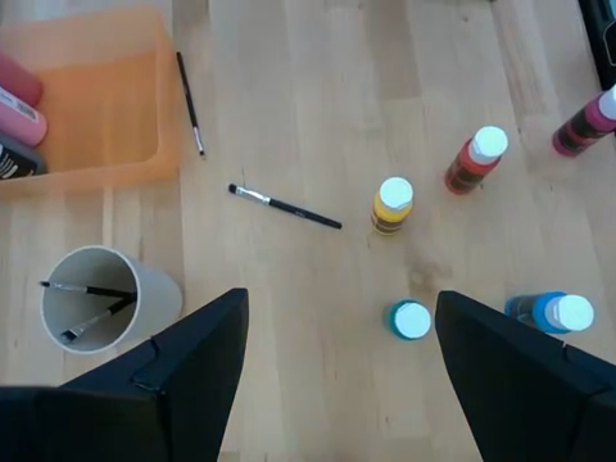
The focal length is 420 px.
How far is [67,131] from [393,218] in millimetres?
405

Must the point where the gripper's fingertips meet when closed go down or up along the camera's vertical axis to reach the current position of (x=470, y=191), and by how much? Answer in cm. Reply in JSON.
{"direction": "up", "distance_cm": 6.1}

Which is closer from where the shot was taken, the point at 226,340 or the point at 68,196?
the point at 226,340

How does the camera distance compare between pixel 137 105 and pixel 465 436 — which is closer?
pixel 465 436

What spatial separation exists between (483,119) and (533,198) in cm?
9.9

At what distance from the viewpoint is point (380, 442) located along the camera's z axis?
39.7 centimetres

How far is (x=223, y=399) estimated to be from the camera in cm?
8.5

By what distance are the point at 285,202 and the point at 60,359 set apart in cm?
29.9

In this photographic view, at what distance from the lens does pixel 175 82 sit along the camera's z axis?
498 millimetres

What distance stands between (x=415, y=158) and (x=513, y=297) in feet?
0.569

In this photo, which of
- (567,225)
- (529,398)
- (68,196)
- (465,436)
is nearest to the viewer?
(529,398)

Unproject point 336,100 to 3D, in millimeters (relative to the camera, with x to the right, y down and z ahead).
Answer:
(33, -148, 473)

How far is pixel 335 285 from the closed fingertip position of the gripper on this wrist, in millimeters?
325

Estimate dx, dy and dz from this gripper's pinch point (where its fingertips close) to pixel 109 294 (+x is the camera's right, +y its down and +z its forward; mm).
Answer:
(-189, 38, 264)

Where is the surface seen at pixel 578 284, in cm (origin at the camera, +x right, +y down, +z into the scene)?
(26.7, 5.3, 41.0)

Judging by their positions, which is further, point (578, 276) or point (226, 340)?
point (578, 276)

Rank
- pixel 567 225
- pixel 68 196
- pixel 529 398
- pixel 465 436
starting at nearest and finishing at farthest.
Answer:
1. pixel 529 398
2. pixel 465 436
3. pixel 567 225
4. pixel 68 196

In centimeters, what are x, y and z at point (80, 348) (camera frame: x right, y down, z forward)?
(-17.9, 9.2, 32.1)

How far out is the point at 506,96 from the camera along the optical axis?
45.5 centimetres

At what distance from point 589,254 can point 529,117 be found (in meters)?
0.156

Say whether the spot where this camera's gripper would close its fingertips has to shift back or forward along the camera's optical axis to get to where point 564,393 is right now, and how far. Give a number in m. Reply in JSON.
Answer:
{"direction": "back", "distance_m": 0.048}

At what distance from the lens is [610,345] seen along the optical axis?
1.301 feet

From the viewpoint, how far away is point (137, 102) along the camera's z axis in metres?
0.497

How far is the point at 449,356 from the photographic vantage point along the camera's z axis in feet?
0.321

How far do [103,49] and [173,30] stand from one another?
8.7 cm

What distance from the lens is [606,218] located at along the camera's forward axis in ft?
1.380

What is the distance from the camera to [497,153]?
34.2 cm
